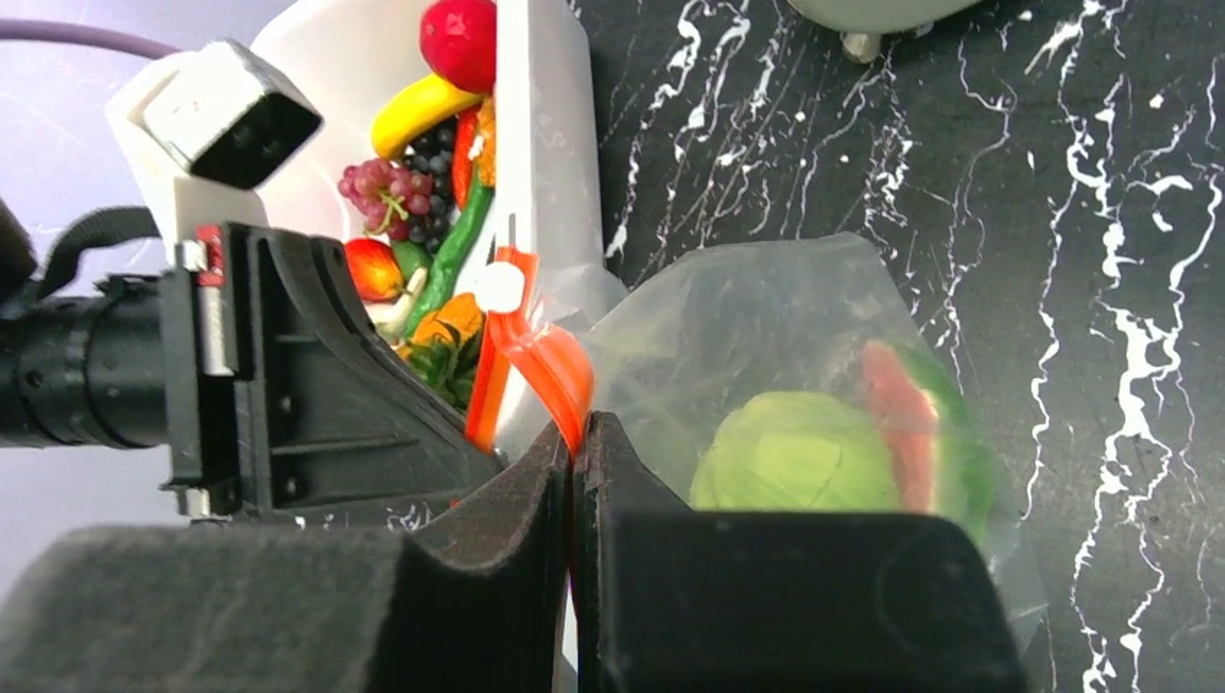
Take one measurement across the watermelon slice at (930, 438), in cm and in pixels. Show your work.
Physical span ≈ 4.5 cm
Opposite edges: (892, 453), (976, 422)
Apparent span = sqrt((976 - 892)^2 + (453 - 422)^2) = 90 px
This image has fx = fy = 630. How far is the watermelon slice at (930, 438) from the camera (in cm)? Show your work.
Depth = focal length * physical span / apparent span = 630 * 4.5 / 90 = 31.5 cm
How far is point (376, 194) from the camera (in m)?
0.546
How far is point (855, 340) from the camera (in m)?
0.365
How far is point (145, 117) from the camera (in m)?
0.202
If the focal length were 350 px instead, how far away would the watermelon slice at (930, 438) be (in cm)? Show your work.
Depth = focal length * physical span / apparent span = 350 * 4.5 / 90 = 17.5 cm
